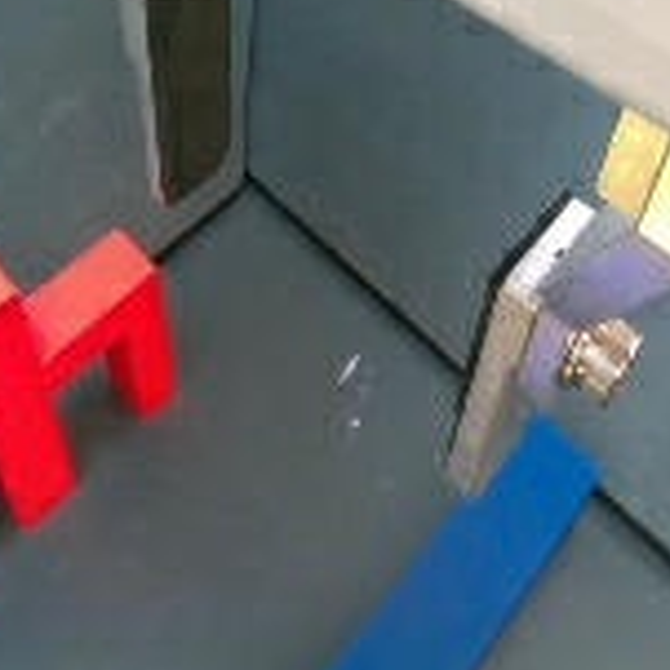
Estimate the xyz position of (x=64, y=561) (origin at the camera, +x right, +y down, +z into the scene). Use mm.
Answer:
(-126, 79, 309)

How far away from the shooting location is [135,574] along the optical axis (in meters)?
0.308

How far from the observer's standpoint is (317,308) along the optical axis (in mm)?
402

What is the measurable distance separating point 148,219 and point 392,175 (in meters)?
0.142

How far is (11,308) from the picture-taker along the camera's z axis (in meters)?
0.258

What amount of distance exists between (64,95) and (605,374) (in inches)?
13.51

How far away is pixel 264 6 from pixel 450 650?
0.298 meters

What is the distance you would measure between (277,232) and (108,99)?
113 millimetres

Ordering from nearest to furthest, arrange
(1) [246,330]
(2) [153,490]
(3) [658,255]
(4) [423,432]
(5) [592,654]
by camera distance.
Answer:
(3) [658,255]
(5) [592,654]
(2) [153,490]
(4) [423,432]
(1) [246,330]

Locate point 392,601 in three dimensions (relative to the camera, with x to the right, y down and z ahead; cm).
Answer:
(2.3, 7.9, 27.1)

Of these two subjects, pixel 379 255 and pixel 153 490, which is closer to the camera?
pixel 153 490

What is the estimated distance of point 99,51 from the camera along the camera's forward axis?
0.390 m

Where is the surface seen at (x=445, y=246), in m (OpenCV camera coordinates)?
(0.057, -0.034, 0.376)

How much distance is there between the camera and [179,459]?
0.342m

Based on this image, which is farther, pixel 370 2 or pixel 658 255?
pixel 370 2

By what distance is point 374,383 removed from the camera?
37.6 cm

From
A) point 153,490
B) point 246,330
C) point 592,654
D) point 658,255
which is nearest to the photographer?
point 658,255

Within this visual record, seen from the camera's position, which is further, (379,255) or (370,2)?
(379,255)

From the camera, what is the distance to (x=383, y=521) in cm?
33.2

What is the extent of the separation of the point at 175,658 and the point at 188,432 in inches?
3.64

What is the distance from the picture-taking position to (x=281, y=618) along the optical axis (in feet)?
0.992

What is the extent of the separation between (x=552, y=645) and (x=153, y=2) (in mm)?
267

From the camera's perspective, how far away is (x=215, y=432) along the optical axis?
0.352 m
